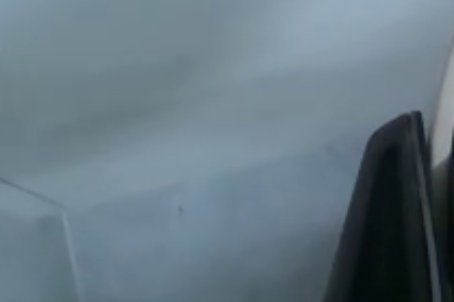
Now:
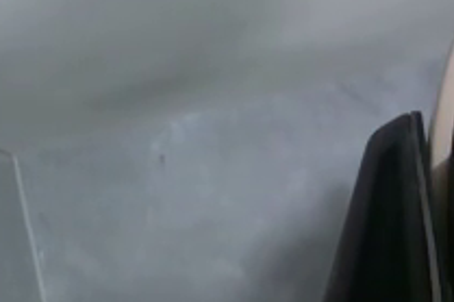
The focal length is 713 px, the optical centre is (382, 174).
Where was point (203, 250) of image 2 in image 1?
[212, 283]
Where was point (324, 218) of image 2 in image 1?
[308, 256]
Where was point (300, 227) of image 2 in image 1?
[289, 263]
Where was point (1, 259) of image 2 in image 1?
[61, 291]
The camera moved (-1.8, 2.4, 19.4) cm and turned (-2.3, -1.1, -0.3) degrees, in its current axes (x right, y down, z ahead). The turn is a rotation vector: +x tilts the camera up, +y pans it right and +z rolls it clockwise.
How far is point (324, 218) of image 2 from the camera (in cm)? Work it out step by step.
Same point in image 1: (308, 256)
Lens distortion: small
Corrected for the turn = (308, 256) rotated by (2.3, 1.1, 0.3) degrees = (322, 227)
Parallax in y = 227 - 218 = 9 px, too small to triangulate
Depth by eye ≈ 70.4 cm
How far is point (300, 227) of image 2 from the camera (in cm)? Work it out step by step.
Same point in image 1: (289, 263)
Lens distortion: small
Corrected for the turn = (289, 263) rotated by (2.3, 1.1, 0.3) degrees = (303, 233)
Parallax in y = 233 - 227 = 6 px, too small to triangulate
Depth by eye ≈ 70.0 cm
